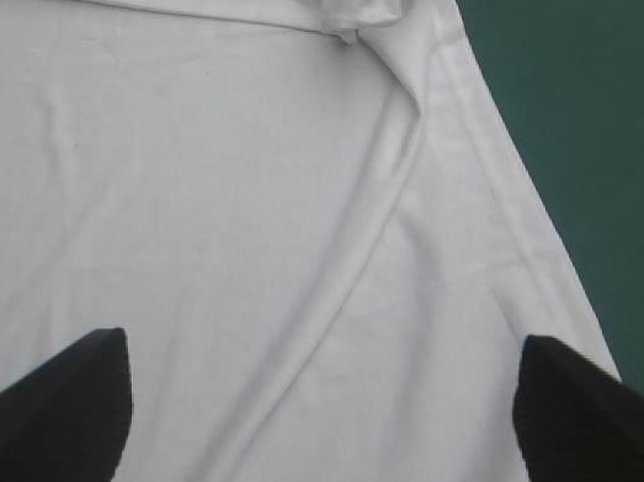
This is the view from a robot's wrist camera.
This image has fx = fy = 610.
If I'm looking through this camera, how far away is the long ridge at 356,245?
Roughly 398 millimetres.

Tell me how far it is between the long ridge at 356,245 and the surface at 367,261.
Looks like 13 millimetres.

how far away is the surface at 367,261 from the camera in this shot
Looks like 394 millimetres.

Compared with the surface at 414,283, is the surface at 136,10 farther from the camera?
Yep.

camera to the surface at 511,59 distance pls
That's 418 millimetres.

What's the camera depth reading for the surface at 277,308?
The surface at 277,308 sits about 392 millimetres away.

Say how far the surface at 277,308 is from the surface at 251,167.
I get 100 millimetres.

